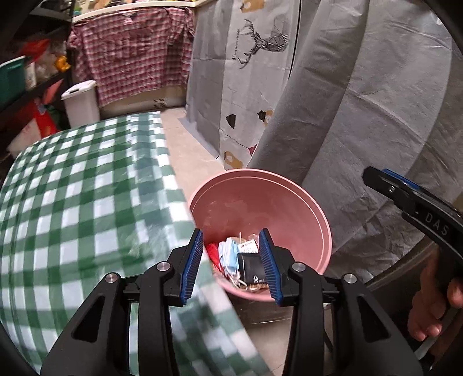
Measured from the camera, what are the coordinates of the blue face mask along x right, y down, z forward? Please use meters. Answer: [-0.010, 0.135, 0.386]
